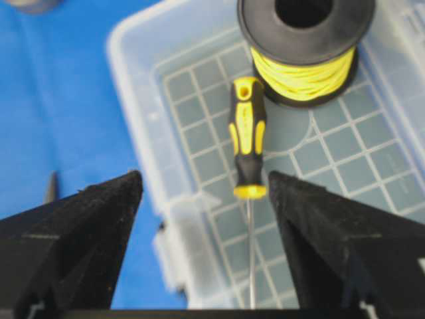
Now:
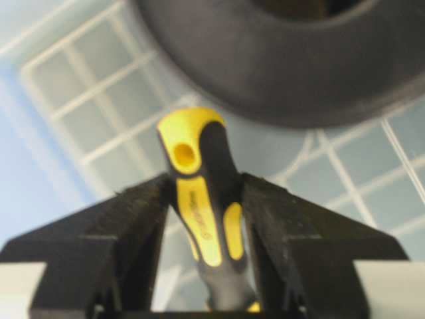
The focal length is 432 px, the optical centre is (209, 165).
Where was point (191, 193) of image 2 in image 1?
[244, 109]
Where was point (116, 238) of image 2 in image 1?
on the gripper
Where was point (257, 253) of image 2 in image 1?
on the gripper
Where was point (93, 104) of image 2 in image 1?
[197, 98]
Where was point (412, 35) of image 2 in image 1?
[343, 29]
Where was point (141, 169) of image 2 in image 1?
[216, 137]
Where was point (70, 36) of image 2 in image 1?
[194, 62]
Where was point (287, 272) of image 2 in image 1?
on the gripper
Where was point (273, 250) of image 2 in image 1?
on the gripper
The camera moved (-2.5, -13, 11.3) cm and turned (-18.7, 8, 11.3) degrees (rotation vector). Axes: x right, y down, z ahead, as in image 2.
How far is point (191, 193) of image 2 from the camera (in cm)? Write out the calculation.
Match in image 1: (244, 109)
Lens distortion: small
With the camera's turn undone = (244, 109) rotated by (18.7, -8, -11.3) degrees = (156, -46)
Parallax in y = -46 - 193 = -239 px
Pixels from centre = -46 - 165 = -211 px
Depth = (focal length * move down - pixels from centre * move ahead) / parallax = (432 * (-13) - (-211) * 11.3) / (-239) = (-5616 - (-2384.3)) / (-239) = -3231.7 / (-239) = 13.5 cm
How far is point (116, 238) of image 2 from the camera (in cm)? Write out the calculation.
Match in image 1: it moves with the camera, so can't triangulate
Depth by eye ≈ 9.0 cm
